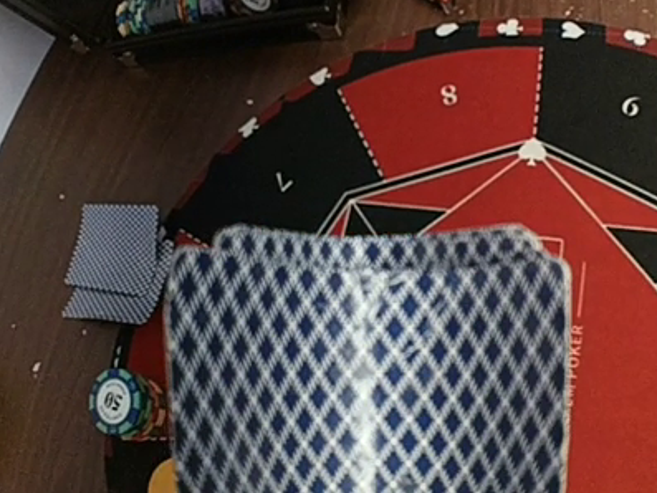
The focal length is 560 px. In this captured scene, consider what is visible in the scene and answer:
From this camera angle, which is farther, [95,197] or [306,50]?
[95,197]

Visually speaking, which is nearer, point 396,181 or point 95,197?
point 396,181

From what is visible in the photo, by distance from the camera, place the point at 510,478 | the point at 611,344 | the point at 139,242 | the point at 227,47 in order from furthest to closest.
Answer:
the point at 227,47 → the point at 139,242 → the point at 611,344 → the point at 510,478

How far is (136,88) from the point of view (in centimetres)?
43.3

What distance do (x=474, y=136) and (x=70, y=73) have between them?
0.389m

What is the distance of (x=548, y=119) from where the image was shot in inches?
11.66

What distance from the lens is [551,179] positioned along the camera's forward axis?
28.4cm

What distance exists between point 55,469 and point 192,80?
304 millimetres

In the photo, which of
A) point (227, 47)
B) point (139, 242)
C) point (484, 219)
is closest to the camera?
point (484, 219)

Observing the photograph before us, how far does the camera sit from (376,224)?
1.026 ft

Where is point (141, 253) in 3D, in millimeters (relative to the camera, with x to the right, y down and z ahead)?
(-126, 6, 362)

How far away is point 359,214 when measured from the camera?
31.8 centimetres

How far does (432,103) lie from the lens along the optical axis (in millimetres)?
326

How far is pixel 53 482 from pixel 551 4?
1.543ft

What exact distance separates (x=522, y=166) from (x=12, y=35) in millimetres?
497

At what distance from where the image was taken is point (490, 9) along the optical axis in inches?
13.34

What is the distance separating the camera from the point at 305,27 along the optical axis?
14.56 inches

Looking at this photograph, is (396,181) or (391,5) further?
(391,5)

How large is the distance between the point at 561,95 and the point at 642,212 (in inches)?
3.41

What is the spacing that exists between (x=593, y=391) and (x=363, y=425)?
8.80 inches

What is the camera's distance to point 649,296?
24.6 cm

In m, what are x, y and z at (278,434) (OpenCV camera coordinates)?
(-0.006, 0.022, 0.063)

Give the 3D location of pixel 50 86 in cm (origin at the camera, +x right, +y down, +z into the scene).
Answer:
(-27.6, -15.1, 48.7)
